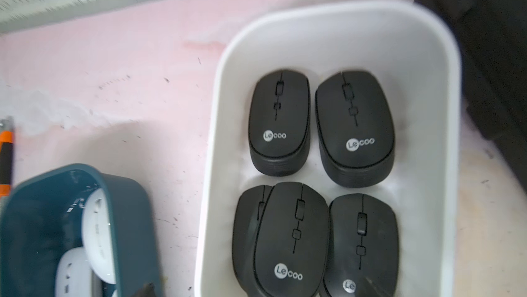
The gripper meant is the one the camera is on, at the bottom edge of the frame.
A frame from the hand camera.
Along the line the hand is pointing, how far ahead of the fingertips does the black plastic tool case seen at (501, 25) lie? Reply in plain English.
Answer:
Looks like 8.9 cm.
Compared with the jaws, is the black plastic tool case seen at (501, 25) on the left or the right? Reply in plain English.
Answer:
Right.
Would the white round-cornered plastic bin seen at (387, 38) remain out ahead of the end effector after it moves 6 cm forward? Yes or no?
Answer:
yes
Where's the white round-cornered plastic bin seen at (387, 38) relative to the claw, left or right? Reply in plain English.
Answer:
Right, judging by the image.
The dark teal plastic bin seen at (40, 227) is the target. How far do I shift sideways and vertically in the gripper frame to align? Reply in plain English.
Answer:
You'd move 26.6 cm to the left and 8.3 cm down.
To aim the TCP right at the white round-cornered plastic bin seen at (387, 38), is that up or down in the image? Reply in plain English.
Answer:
I'd say up.
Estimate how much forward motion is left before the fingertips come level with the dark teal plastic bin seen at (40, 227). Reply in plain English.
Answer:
13.8 cm along the approach axis.
